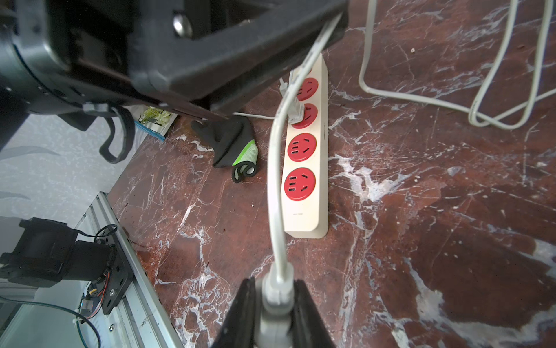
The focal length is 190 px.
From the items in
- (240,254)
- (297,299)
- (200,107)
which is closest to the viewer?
(297,299)

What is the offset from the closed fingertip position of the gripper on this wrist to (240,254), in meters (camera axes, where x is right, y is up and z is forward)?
(-0.040, -0.045, 0.157)

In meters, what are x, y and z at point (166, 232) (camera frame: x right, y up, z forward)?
(-0.189, -0.096, 0.354)

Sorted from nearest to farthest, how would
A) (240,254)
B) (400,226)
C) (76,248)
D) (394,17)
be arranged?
(400,226), (240,254), (394,17), (76,248)

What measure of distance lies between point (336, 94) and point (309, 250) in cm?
20.1

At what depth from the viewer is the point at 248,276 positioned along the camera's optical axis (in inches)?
9.22

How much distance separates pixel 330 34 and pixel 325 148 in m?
0.162

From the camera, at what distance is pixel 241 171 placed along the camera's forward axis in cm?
29.8

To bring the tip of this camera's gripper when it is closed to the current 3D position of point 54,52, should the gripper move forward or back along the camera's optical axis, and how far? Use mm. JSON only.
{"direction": "back", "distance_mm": 35}

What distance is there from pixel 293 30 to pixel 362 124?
0.629ft

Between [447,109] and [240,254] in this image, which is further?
[240,254]

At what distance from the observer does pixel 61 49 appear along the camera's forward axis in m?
0.061

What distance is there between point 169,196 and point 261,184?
22.6 centimetres

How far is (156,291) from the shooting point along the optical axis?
0.305 metres

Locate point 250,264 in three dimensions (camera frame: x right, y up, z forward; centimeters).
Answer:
(-2.6, -10.1, 24.0)

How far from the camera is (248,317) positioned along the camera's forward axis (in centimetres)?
6.3

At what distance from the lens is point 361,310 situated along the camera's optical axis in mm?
167

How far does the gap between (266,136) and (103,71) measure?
255 mm

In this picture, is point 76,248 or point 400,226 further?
point 76,248

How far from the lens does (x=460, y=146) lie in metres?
0.178

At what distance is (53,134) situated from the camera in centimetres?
51.7

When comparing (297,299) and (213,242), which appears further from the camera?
(213,242)

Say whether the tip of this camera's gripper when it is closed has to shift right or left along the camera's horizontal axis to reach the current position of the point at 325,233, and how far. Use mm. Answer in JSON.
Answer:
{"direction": "right", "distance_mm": 57}

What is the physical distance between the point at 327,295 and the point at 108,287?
39.9cm

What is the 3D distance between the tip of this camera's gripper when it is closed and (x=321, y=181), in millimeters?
134

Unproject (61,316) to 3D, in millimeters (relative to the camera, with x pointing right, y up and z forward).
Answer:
(-445, -280, 415)

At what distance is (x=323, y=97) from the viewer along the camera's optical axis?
26.3 centimetres
